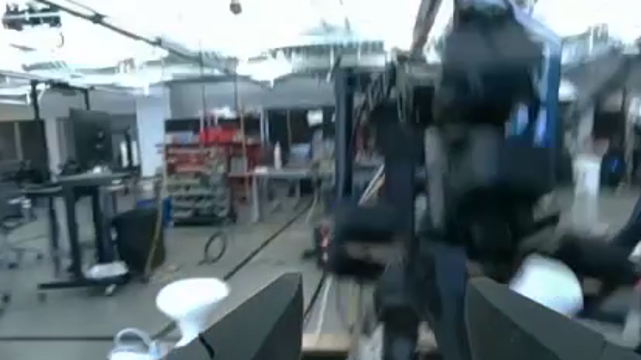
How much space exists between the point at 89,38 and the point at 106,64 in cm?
25.0

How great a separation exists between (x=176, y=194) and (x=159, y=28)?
1457 millimetres

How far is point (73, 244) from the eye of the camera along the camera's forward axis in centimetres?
392.5

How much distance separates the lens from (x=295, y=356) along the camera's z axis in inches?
3.68

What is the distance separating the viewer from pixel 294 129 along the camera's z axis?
464.9 cm

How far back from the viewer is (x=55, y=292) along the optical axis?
319.1 centimetres

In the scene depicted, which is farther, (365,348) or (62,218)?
(62,218)

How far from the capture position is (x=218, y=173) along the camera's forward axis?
4657mm

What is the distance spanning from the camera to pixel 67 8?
4.362 m

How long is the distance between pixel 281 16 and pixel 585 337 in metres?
4.653

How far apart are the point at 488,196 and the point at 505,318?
0.622 feet

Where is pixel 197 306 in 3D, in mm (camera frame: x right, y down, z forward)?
(-159, 165, 652)

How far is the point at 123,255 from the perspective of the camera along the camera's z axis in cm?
380.2

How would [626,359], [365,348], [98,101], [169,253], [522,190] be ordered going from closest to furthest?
1. [626,359]
2. [522,190]
3. [365,348]
4. [169,253]
5. [98,101]

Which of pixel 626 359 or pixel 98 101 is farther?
pixel 98 101

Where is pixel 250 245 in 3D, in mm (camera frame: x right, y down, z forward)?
(-530, 509, 3859)

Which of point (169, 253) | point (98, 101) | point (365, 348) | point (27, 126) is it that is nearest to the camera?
point (365, 348)

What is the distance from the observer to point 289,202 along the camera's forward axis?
4.698m

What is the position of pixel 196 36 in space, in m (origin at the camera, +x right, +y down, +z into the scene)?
(-1.082, -1.252, 4.519)

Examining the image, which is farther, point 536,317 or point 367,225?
point 367,225

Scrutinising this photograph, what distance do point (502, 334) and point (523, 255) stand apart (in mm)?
198

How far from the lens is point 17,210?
412.9 centimetres

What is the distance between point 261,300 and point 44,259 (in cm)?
438.0
